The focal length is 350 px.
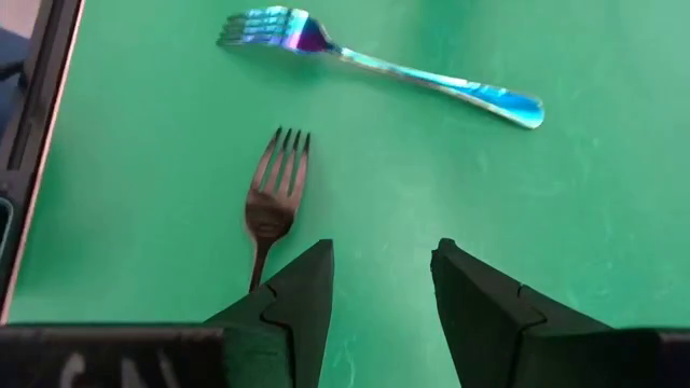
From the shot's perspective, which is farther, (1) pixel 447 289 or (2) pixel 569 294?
(2) pixel 569 294

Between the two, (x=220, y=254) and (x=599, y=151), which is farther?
(x=599, y=151)

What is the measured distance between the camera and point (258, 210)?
177 mm

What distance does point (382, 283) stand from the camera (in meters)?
0.185

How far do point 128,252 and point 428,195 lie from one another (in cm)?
16.2

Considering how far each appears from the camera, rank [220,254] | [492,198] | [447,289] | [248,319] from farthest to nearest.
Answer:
[492,198] > [220,254] > [447,289] > [248,319]

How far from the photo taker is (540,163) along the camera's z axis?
0.212m

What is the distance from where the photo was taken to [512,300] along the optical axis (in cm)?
6.7

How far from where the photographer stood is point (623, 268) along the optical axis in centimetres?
20.0

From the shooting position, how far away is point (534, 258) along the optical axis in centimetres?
19.6

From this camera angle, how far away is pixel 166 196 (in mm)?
186

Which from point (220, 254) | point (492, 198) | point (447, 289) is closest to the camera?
point (447, 289)

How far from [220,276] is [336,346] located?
0.069 meters

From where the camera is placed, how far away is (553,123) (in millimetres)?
220

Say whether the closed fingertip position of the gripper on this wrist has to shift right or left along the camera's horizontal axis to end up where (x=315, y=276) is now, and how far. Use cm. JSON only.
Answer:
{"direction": "left", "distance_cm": 1.8}

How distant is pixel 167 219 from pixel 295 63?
0.385ft

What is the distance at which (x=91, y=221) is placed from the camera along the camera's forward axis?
0.180 metres

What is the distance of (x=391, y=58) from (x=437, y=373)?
0.184m

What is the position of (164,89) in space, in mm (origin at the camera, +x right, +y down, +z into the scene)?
(-108, -61, 202)

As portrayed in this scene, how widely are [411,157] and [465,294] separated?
0.134 m

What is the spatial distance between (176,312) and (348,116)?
0.140 meters

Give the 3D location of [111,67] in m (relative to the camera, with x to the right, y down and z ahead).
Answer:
(-0.140, -0.075, 0.203)

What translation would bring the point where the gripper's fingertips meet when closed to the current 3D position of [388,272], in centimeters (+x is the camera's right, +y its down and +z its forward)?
(1.0, 2.3, 7.8)

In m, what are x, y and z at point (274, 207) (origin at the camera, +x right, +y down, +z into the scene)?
(-0.038, 0.006, 0.177)

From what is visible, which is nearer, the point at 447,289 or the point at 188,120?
the point at 447,289

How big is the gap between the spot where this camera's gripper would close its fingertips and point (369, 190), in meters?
0.091

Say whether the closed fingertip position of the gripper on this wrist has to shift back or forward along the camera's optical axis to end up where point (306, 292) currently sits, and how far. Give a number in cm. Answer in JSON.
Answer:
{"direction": "back", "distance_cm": 3.9}
